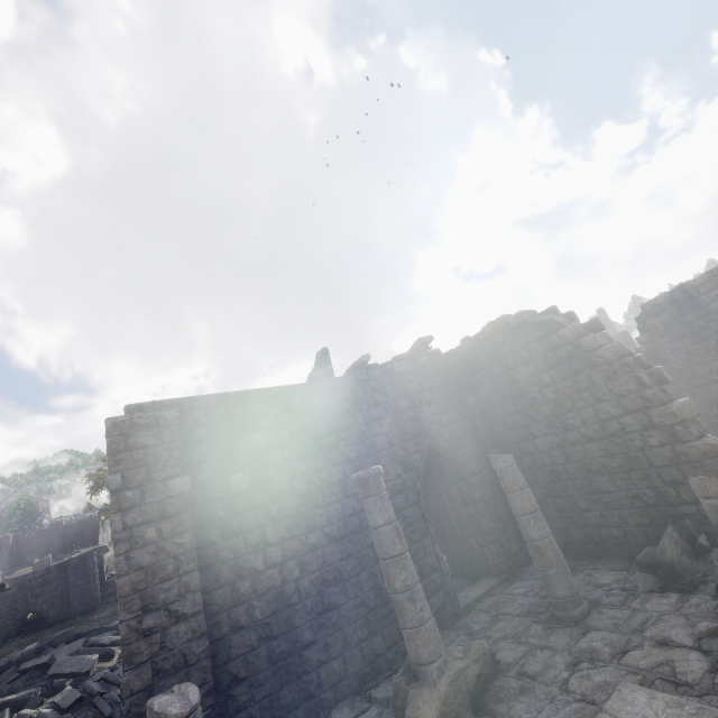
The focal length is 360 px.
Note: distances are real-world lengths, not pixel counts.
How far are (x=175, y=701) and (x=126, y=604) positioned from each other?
273cm

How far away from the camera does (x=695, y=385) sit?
14.7 metres

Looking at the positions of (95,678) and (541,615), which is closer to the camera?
(541,615)

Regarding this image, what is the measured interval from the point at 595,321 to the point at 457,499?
641 centimetres

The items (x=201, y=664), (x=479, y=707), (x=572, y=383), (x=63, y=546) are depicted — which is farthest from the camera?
(x=63, y=546)

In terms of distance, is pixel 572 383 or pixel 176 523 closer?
pixel 176 523

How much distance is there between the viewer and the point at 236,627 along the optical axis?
705 centimetres

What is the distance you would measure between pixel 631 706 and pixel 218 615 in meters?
6.65

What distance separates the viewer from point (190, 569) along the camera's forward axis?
22.4 ft

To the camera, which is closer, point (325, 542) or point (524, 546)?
point (325, 542)

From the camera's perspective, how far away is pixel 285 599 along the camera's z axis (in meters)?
7.58

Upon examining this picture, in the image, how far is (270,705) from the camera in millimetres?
6828

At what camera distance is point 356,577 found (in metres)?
8.41

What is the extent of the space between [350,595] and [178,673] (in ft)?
11.6

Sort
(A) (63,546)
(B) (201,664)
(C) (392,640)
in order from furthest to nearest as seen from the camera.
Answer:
(A) (63,546), (C) (392,640), (B) (201,664)

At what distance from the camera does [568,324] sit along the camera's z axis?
30.8 feet

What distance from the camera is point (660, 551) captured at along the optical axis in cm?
760

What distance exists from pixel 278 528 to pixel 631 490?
327 inches

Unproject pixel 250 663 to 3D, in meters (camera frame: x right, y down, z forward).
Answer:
(-2.09, 5.89, 6.94)

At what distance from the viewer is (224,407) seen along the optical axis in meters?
8.70

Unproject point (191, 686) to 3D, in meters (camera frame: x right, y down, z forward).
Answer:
(-2.12, 4.13, 4.54)

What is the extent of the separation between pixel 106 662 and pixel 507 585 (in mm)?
12463

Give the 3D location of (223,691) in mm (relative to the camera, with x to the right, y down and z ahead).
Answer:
(-2493, 6135, 6621)
